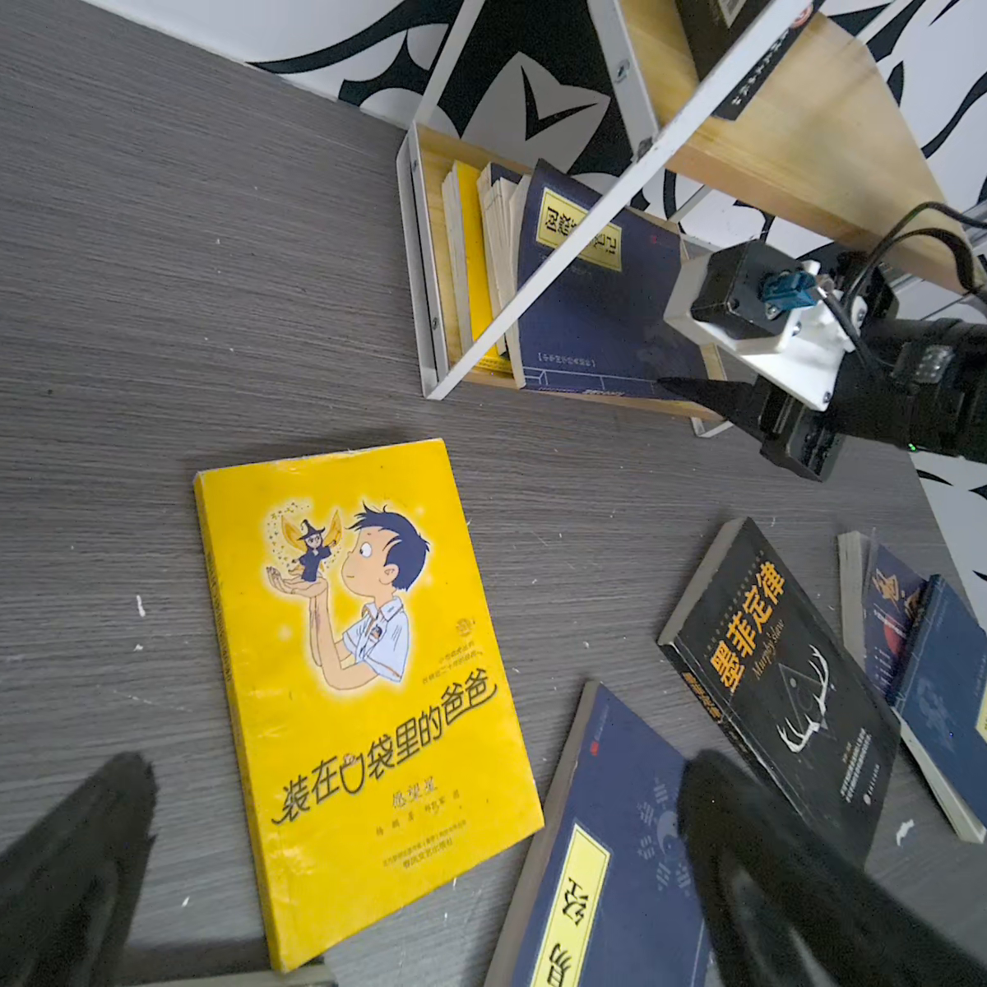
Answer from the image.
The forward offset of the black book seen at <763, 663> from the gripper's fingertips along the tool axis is 25.0 cm.
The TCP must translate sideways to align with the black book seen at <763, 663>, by 27.0 cm to the right.
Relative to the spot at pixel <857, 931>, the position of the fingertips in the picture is higher.
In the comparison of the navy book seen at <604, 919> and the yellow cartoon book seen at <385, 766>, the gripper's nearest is the yellow cartoon book.
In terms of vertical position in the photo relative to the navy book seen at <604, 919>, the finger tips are further up.
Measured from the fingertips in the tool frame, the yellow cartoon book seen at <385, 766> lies 1.2 cm to the left, 15.9 cm down and 12.4 cm forward.
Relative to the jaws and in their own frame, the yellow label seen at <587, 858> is 10.0 cm to the right, 23.5 cm down and 12.5 cm forward.
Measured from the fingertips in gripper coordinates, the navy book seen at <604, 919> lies 10.7 cm to the right, 25.6 cm down and 10.6 cm forward.
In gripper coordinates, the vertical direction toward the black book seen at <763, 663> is down.
